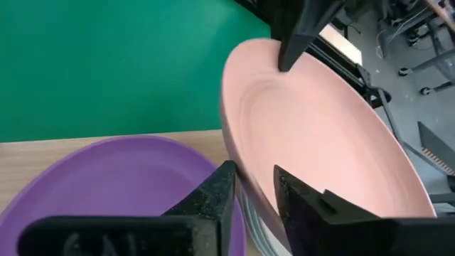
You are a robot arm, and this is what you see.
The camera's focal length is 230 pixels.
tool-frame planar fingertip move to the purple plate near 106,185: Left: 124 mm, then down: 68 mm
